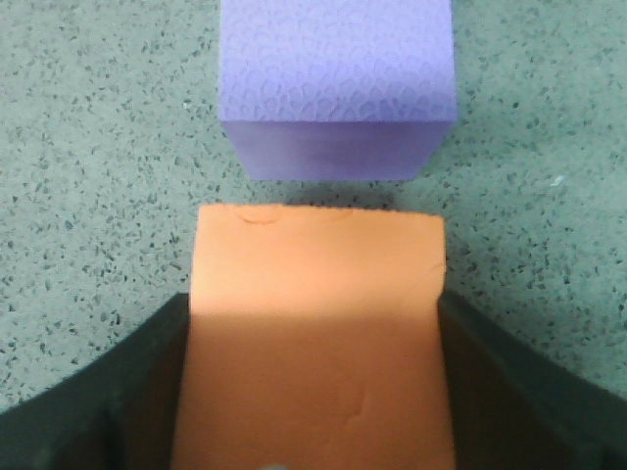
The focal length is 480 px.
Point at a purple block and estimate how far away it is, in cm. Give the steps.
Position in the image: (338, 87)
Opposite edges: (219, 89), (454, 89)
Apparent size = 454 - 219 = 235 px
True size ≈ 6.1 cm
Depth = focal length × true size / apparent size = 480 × 6.1 / 235 = 12.5 cm
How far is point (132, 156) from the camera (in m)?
0.186
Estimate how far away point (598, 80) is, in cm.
18.8
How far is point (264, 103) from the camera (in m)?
0.125
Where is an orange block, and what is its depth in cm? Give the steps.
Position in the image: (314, 362)
Opposite edges: (189, 337), (438, 337)
Apparent size = 438 - 189 = 249 px
True size ≈ 5.5 cm
Depth = focal length × true size / apparent size = 480 × 5.5 / 249 = 10.6 cm
